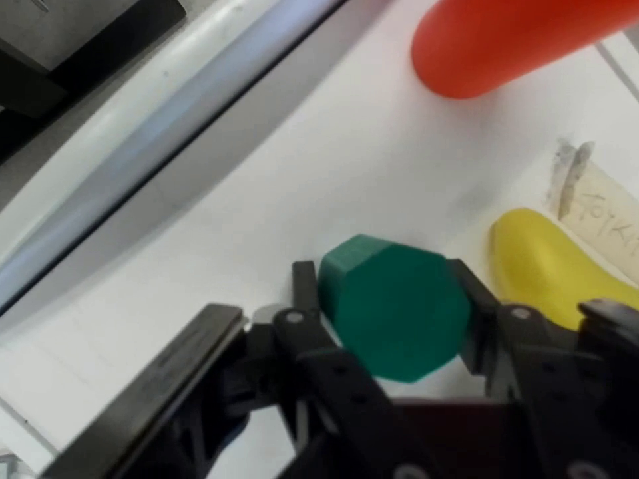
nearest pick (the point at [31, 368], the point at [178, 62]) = the point at [178, 62]
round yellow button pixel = no round yellow button in this image
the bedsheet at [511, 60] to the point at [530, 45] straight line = can't see any bedsheet
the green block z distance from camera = 14.3 cm
